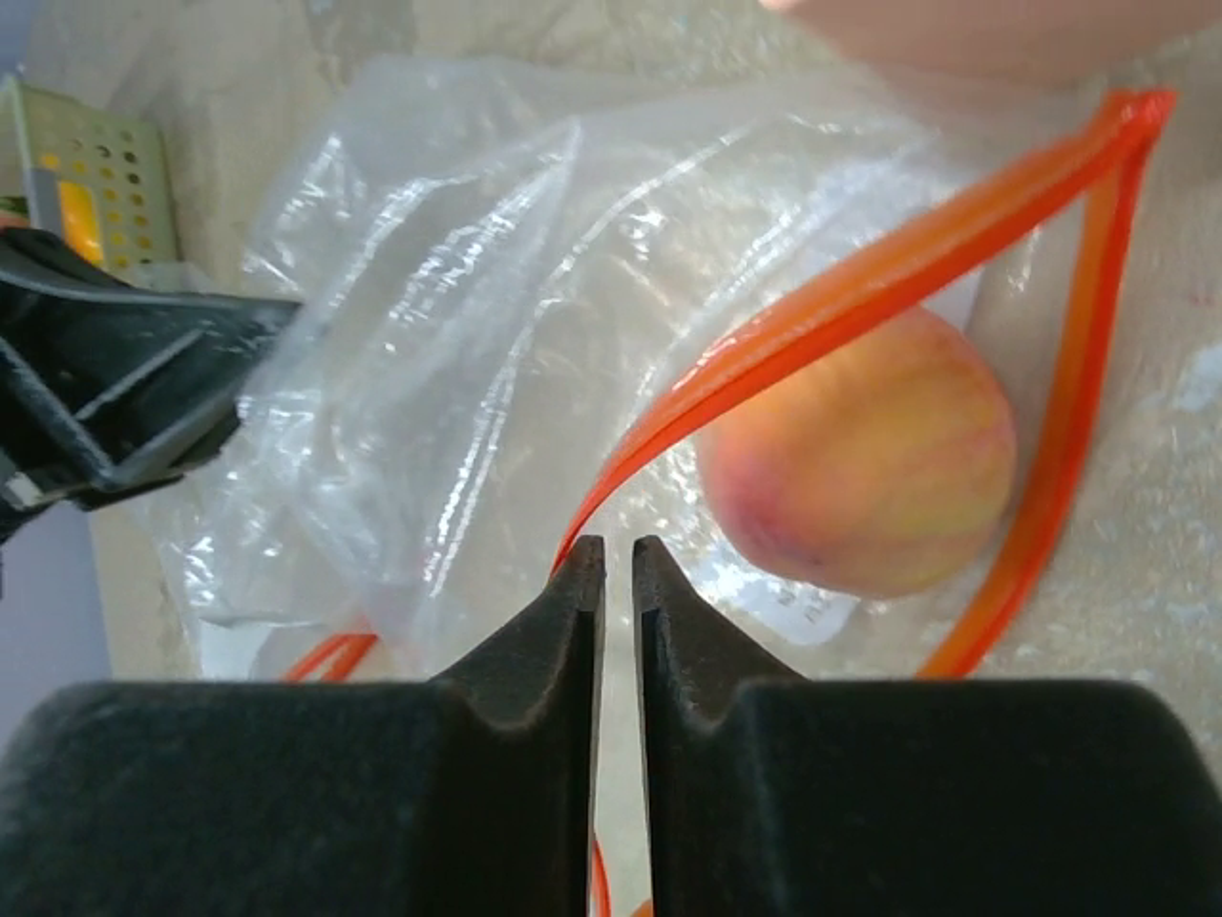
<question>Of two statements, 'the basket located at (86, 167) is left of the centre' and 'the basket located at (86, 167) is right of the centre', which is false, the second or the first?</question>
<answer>the second</answer>
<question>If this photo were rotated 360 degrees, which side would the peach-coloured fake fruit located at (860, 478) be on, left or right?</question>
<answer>right</answer>
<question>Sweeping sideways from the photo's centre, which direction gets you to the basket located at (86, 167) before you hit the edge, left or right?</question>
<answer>left</answer>
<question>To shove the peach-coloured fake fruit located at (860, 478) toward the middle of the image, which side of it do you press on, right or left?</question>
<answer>right</answer>
